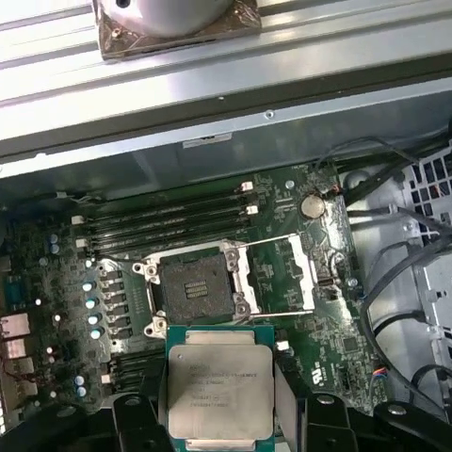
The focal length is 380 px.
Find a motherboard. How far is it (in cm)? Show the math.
Location: (249, 249)
Edges: (5, 339), (360, 284)
Size in pixels = sqrt((360 - 5)^2 + (339 - 284)^2) = 359 px
Actual size: about 29.9 cm
Distance = focal length * actual size / size in pixels = 380 * 29.9 / 359 = 31.6 cm
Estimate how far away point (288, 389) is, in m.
0.130
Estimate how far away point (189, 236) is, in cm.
32.8
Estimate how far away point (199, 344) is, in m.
0.155
